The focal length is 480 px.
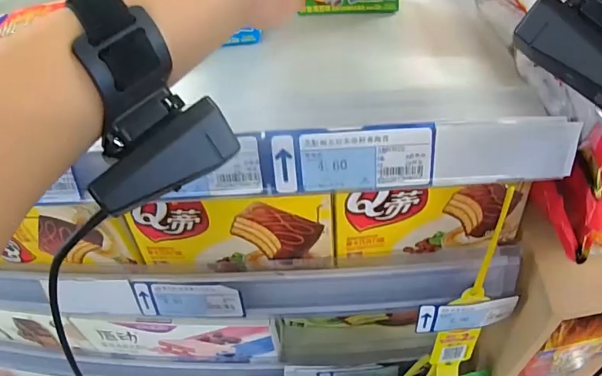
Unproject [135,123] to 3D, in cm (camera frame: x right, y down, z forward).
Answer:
(-7.4, -2.8, 20.1)

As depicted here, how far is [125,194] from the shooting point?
7.73 inches

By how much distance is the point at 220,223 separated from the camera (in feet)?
1.17

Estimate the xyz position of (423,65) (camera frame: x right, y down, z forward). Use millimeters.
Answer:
(90, -90, 335)

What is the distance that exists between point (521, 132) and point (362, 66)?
0.13 m

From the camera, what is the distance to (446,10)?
39.4cm

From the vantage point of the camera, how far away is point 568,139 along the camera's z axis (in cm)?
26.4

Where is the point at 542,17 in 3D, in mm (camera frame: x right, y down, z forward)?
(120, -84, 204)

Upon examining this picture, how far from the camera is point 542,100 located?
29.8 centimetres

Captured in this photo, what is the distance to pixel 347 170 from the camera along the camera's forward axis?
275mm

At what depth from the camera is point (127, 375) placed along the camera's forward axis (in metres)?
0.62

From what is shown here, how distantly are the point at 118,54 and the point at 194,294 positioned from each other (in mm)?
258

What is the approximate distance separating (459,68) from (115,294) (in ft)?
1.12

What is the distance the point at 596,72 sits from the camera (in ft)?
0.64

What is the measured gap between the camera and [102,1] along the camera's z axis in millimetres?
174
